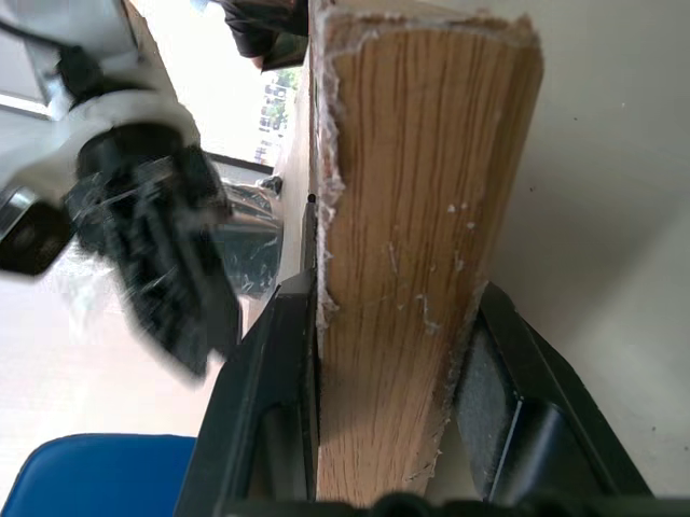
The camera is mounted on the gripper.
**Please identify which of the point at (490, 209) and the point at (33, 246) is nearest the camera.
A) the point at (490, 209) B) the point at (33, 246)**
A

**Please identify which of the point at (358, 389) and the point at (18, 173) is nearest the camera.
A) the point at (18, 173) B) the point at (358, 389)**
B

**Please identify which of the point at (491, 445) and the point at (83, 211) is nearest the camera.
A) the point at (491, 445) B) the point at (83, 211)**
A

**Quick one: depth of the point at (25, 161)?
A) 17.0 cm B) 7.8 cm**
A

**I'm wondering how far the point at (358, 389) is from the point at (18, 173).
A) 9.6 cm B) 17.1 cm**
B

